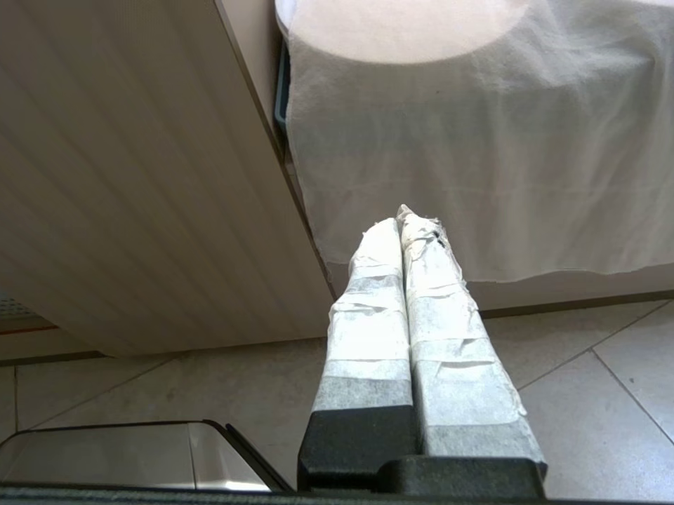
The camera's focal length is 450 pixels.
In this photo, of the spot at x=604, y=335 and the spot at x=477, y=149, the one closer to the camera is the spot at x=477, y=149.
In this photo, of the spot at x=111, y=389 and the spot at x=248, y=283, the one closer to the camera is the spot at x=248, y=283.
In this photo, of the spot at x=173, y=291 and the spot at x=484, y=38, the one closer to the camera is the spot at x=484, y=38.
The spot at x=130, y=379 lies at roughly 805mm from the camera.
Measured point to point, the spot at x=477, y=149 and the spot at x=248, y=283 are 332mm apart.
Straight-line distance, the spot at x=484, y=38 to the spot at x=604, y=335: 530mm.
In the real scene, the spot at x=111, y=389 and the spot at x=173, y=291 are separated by 325mm, point to point.
